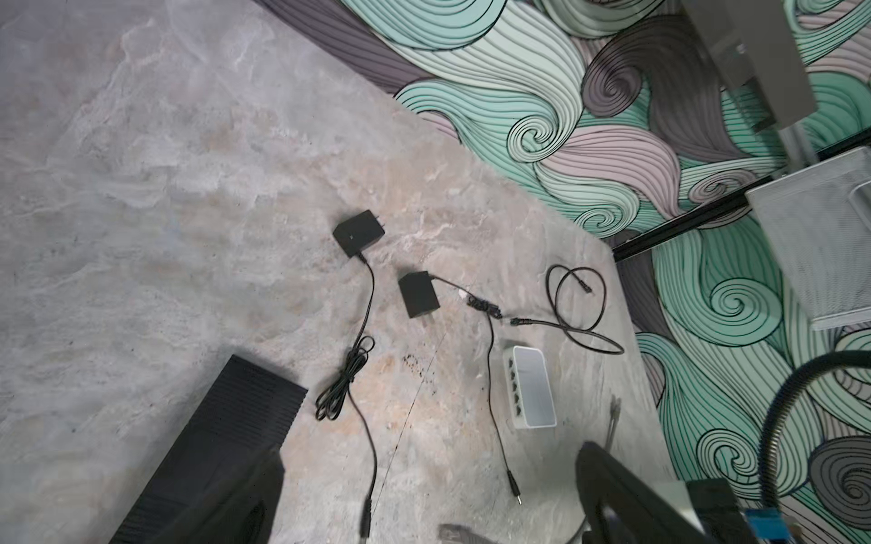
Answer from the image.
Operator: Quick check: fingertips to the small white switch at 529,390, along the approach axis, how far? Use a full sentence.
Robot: In the gripper's forward direction, the gap from the tips to the small white switch at 529,390 measures 10.1 in.
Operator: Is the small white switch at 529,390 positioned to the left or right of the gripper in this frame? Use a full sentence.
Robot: To reach the small white switch at 529,390, the hand has to go right.
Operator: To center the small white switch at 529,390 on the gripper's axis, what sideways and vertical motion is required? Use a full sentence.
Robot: To line the gripper up with the small white switch at 529,390 in its own frame, it should move 5.7 in right and 9.3 in down.
